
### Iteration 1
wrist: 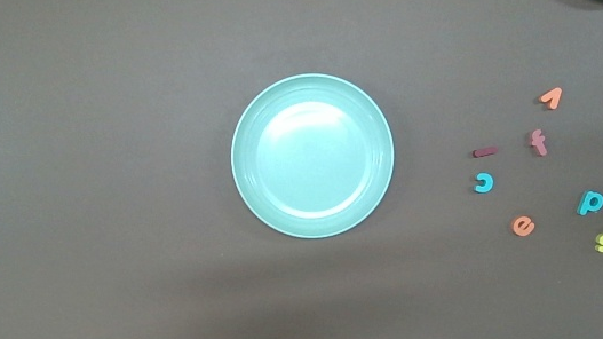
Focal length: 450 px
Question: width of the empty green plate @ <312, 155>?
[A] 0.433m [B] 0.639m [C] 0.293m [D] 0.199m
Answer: D


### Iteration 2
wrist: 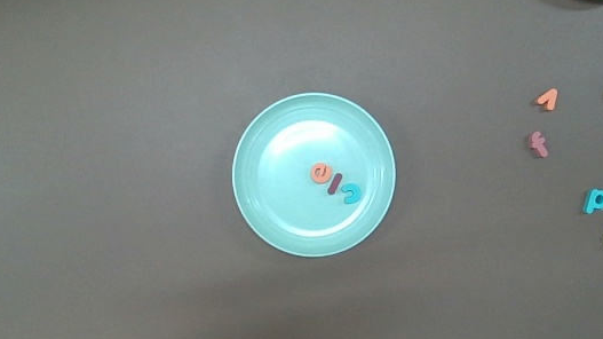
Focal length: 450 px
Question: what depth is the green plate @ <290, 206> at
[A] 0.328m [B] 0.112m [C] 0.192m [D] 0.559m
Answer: D

